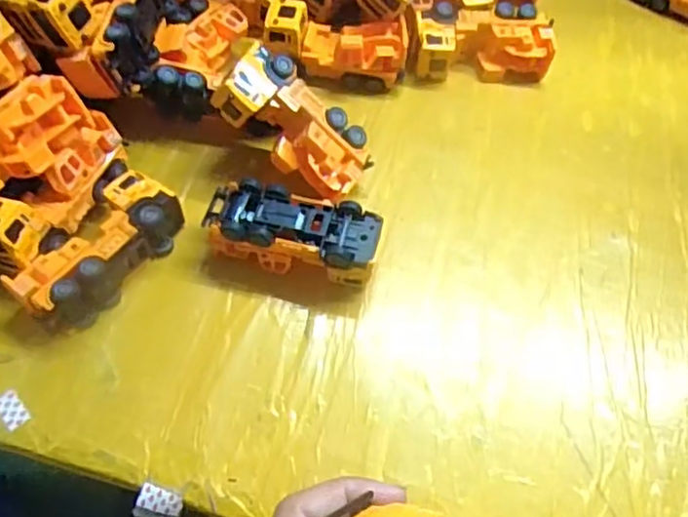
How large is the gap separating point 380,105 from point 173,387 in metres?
0.251

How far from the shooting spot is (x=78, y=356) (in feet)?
1.180

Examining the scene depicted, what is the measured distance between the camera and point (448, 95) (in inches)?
18.88

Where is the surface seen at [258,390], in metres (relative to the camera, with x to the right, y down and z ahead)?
(-0.048, 0.075, 0.357)

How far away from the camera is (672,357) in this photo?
1.250 ft

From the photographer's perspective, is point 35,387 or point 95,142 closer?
point 35,387

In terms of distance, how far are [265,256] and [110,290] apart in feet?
0.300

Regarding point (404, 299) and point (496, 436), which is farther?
point (404, 299)

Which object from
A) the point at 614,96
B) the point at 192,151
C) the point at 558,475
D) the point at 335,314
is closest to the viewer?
the point at 558,475

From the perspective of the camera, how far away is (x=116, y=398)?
35.0cm

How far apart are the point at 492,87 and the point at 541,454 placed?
0.276m

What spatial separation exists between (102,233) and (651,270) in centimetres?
34.4

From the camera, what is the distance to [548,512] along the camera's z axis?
0.336 meters

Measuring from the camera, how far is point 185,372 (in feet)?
1.184

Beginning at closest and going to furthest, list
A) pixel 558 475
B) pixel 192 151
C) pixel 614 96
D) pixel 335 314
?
pixel 558 475 → pixel 335 314 → pixel 192 151 → pixel 614 96

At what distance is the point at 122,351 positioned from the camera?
1.194 feet

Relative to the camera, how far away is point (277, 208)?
0.372m

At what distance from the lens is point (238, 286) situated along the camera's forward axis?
0.389 meters

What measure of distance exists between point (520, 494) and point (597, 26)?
1.289ft

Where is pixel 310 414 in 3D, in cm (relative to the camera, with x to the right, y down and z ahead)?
(-1.9, 8.7, 35.3)

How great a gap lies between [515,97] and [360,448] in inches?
11.50

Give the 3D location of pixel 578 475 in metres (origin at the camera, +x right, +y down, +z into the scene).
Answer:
(0.129, 0.119, 0.346)

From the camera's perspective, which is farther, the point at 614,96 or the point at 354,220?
the point at 614,96
